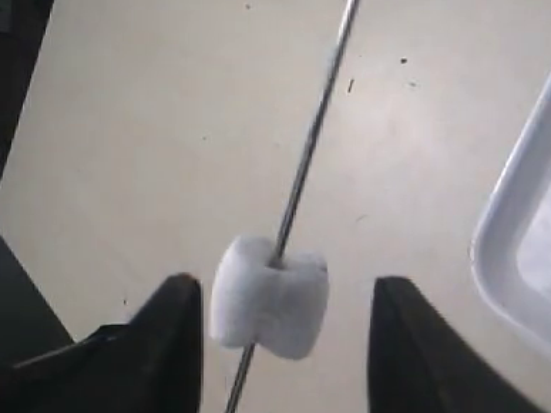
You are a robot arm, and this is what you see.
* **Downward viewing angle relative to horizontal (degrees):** 38 deg
